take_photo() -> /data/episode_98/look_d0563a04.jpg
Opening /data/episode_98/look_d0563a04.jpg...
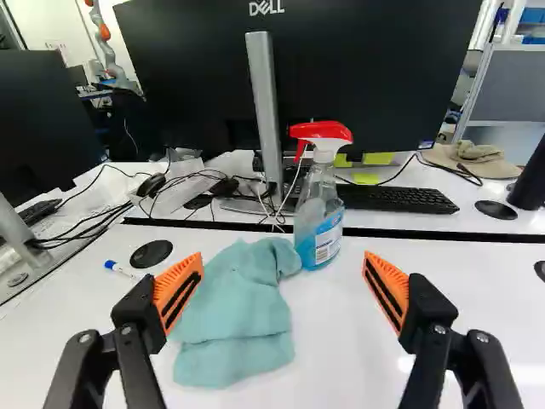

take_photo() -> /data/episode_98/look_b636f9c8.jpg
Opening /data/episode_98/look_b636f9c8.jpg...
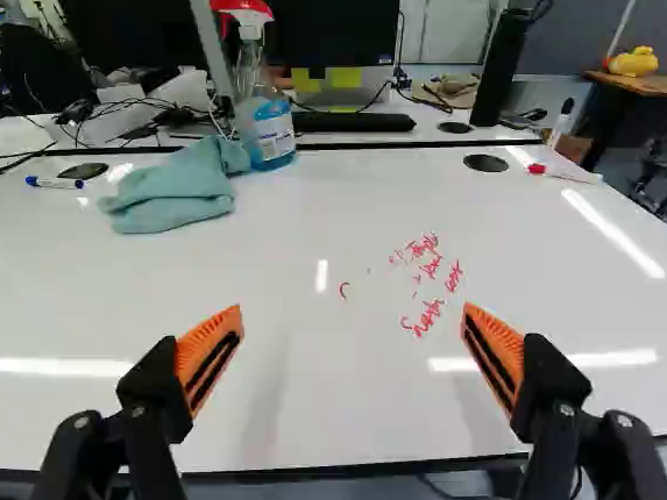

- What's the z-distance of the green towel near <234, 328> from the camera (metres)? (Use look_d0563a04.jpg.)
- around 0.285 m
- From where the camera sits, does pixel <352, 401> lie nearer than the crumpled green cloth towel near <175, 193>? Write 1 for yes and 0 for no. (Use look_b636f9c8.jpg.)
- 1
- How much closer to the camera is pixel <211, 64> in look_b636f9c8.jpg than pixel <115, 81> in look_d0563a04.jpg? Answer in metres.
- 2.648 m
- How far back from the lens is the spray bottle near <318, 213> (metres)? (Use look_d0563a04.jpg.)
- around 0.337 m
